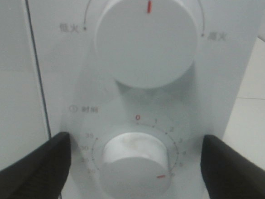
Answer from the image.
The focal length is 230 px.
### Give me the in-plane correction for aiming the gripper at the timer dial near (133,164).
Left 0.3 cm, down 0.1 cm.

